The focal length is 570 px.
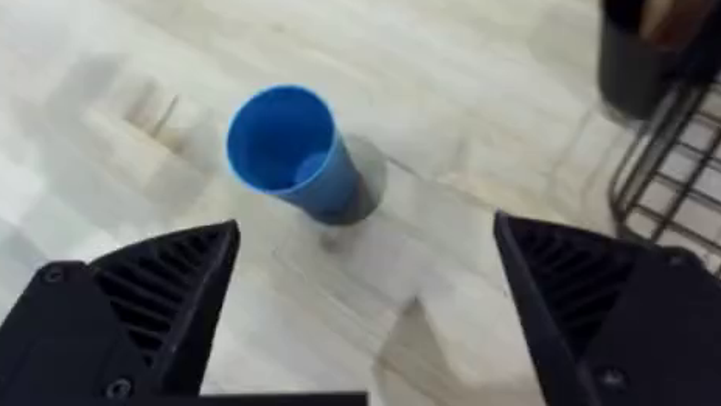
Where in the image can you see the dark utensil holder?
[664,39]

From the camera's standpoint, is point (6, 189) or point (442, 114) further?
point (6, 189)

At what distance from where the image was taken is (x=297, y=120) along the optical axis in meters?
0.41

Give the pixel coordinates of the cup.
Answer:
(294, 159)

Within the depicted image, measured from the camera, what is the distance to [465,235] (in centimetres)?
42.6

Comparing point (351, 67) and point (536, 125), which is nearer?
point (536, 125)

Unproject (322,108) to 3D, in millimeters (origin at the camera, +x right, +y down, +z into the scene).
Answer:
(-25, -64, 378)

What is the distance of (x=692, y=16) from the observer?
12.89 inches

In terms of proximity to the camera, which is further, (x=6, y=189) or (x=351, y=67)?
(x=6, y=189)

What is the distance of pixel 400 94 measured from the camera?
46.9cm

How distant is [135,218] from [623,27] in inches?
16.07

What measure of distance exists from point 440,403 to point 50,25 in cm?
52.9

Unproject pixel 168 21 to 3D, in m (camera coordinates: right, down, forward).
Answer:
(-0.187, -0.178, 0.548)

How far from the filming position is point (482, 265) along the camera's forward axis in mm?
417

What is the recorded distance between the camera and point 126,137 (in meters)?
0.52

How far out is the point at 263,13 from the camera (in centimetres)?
52.4

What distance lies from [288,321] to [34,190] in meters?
0.28

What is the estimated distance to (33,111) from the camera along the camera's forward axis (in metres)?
0.56

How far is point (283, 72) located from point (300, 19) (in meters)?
0.05
